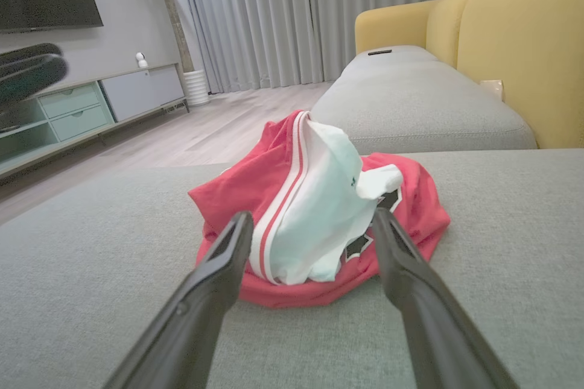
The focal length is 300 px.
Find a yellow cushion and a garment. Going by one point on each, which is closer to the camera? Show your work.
Yellow cushion: at (577, 23), depth ≈ 49.0 cm
Garment: at (312, 189), depth ≈ 19.8 cm
Depths: 19.8 < 49.0
Answer: garment
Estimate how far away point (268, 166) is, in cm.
21.8
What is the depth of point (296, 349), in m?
0.190
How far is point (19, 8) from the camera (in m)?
1.800
